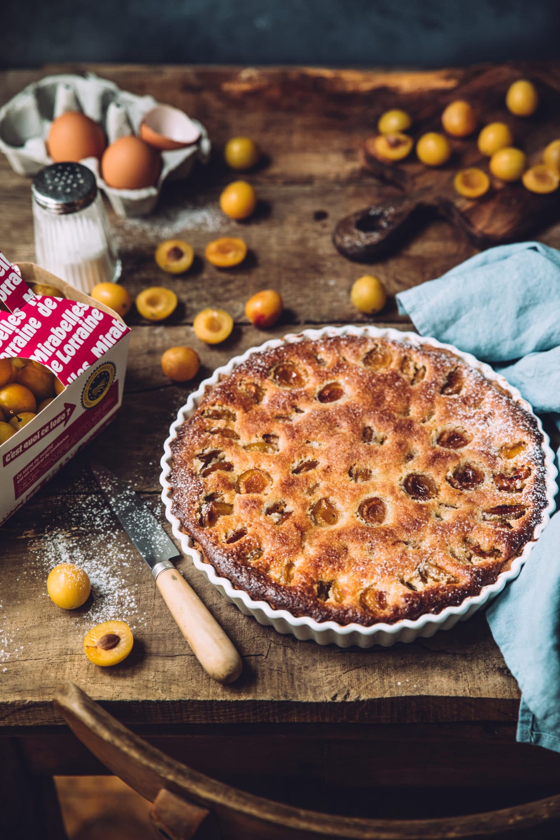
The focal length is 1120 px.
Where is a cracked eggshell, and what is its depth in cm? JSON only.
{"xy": [169, 128], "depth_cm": 99.6}
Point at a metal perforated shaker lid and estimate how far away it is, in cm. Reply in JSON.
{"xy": [64, 187], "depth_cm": 85.0}
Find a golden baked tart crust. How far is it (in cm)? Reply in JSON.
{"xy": [357, 477], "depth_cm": 75.3}
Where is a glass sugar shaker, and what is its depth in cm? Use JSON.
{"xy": [73, 227], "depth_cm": 87.6}
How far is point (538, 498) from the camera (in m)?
0.735
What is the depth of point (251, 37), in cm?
123.8
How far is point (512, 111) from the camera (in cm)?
102.9
